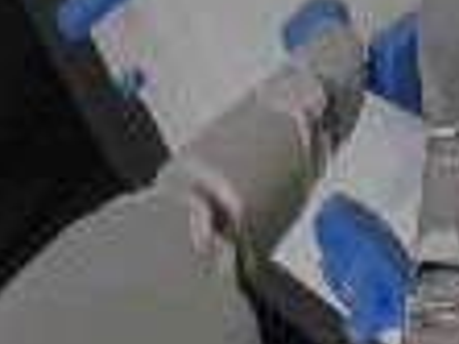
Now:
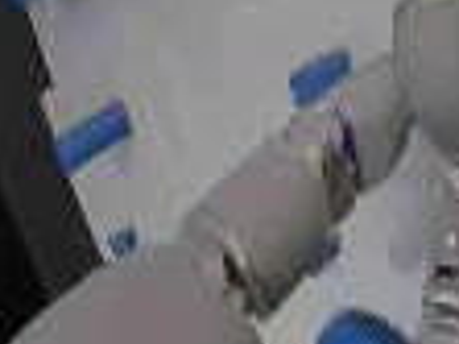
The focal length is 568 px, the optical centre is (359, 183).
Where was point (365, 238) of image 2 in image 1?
[367, 145]
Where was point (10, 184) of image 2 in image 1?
out of view
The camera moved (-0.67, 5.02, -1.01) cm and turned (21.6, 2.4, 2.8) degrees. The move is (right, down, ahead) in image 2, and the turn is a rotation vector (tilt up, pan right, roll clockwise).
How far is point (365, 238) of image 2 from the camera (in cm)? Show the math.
In image 1: (367, 145)
Lens distortion: too large to triangulate
Estimated depth ≈ 20.7 cm
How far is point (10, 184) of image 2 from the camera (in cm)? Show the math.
In image 1: out of view, so can't triangulate
Estimated depth ≈ 51.2 cm
